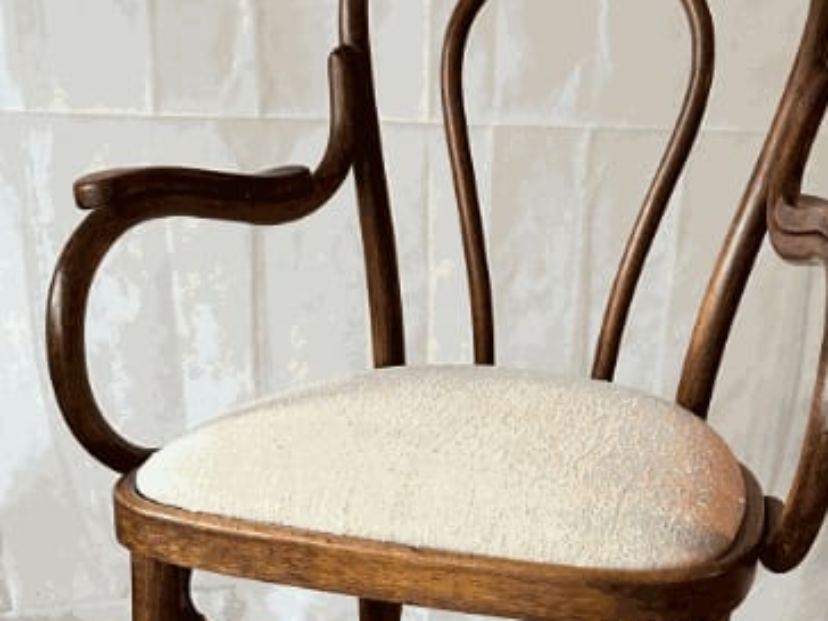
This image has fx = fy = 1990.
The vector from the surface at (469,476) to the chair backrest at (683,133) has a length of 37 centimeters.
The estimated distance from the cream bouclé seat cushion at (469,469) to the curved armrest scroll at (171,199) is 24 centimeters.
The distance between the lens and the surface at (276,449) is 112 centimeters.
